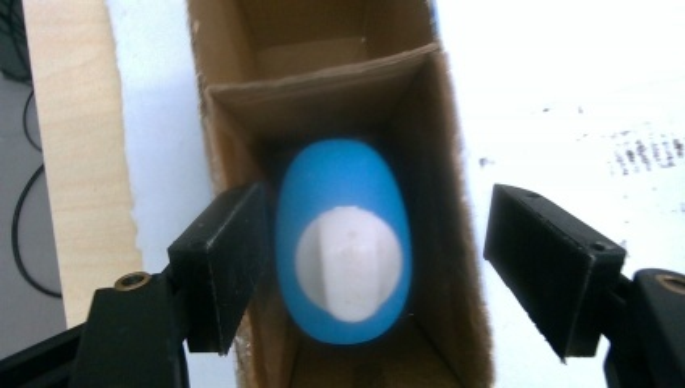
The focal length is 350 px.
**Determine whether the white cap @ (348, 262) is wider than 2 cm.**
Yep.

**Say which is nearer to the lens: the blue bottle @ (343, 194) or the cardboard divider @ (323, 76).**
The blue bottle.

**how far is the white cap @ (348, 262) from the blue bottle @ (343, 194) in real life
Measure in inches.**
1.1 in.

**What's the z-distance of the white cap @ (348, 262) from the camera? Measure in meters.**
0.102 m.

